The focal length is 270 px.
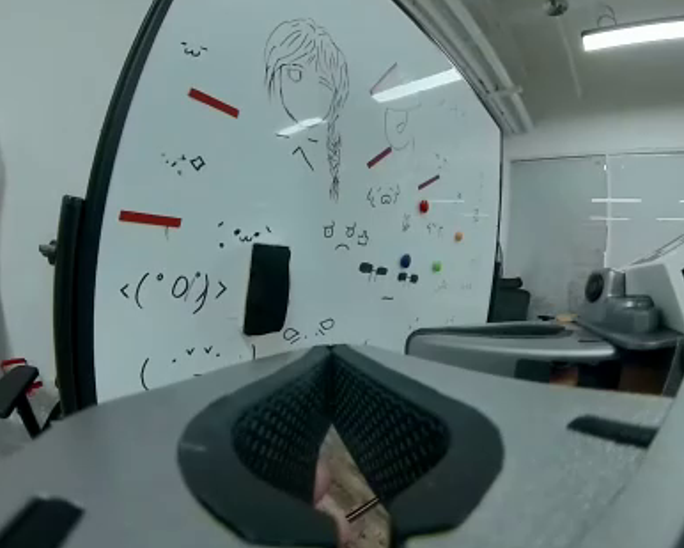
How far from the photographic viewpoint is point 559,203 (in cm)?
236.2

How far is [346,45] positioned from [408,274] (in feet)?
1.532

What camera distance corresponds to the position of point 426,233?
1.975 ft

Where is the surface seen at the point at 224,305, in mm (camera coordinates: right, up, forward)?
(-143, -43, 315)

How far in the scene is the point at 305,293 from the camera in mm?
397

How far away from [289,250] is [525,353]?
0.306m

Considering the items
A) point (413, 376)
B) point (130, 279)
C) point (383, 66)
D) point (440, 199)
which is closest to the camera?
point (413, 376)

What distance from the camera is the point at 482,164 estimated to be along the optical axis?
2.687ft

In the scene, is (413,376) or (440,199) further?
(440,199)

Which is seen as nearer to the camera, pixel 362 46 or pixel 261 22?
pixel 261 22

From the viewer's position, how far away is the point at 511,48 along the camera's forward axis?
180.2cm

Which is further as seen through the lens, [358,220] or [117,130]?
[358,220]

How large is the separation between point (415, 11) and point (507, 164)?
2.135 m

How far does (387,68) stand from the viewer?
1.406 ft

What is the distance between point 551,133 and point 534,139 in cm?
21.3

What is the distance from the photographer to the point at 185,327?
28.6 centimetres

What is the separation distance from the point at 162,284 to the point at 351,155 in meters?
0.334

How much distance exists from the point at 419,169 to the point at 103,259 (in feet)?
1.883

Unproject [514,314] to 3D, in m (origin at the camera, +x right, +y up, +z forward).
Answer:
(1.593, -0.428, 2.319)

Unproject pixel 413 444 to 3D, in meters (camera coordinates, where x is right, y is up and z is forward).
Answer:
(0.021, -0.050, 0.075)

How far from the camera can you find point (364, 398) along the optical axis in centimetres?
9.4

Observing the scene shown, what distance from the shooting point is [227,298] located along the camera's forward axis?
1.037 ft

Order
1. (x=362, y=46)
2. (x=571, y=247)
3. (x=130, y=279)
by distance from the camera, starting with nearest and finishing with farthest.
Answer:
(x=130, y=279)
(x=362, y=46)
(x=571, y=247)
